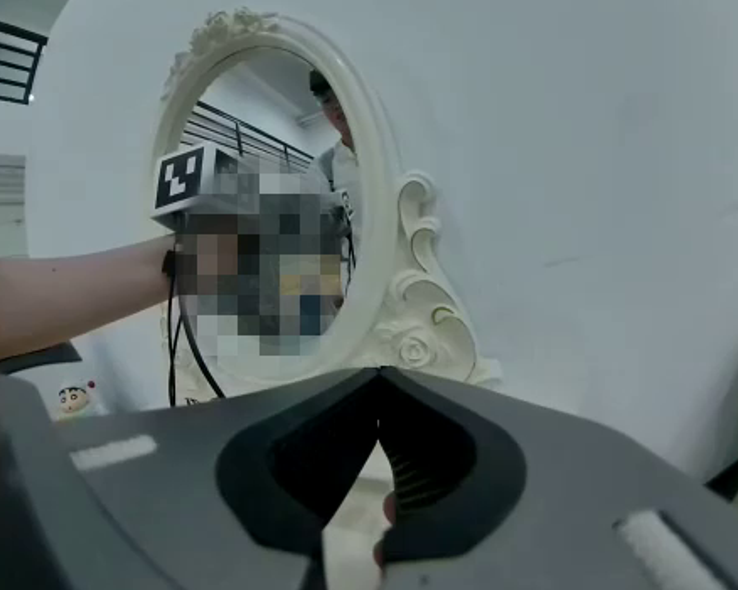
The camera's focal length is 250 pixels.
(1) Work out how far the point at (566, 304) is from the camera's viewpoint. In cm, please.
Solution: 30.7 centimetres
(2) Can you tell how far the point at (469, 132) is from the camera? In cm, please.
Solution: 27.2 centimetres
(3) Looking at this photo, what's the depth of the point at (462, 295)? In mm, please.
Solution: 338 millimetres
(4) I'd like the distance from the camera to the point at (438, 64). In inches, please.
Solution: 9.8 inches
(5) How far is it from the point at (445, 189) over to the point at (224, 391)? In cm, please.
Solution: 55.7 centimetres
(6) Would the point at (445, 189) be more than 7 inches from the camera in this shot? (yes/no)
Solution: yes
